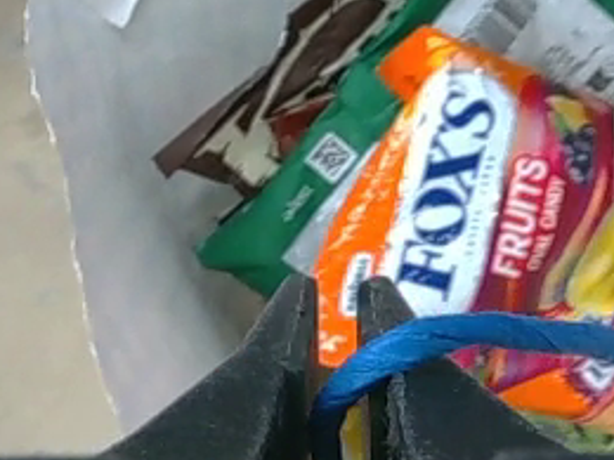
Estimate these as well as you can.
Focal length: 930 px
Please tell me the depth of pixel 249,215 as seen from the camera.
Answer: 377 millimeters
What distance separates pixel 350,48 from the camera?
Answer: 368 millimeters
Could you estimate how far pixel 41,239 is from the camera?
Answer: 668 millimeters
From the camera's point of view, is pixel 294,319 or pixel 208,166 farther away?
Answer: Pixel 208,166
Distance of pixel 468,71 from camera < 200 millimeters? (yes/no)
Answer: No
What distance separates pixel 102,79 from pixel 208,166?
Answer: 56 millimeters
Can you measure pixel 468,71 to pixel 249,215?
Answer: 106 millimeters
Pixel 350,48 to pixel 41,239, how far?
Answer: 372 millimeters
